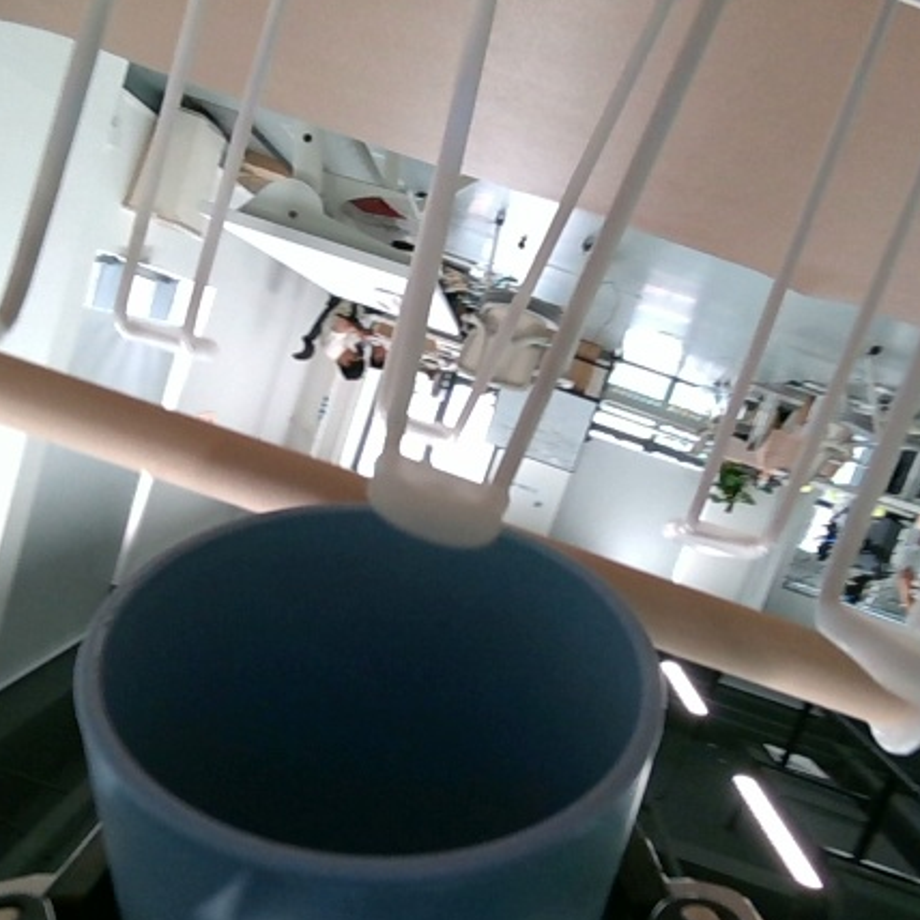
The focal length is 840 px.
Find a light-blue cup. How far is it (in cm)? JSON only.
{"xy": [368, 738], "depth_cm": 14.2}
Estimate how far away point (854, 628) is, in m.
0.114
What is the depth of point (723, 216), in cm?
47.8
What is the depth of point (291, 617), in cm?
13.0
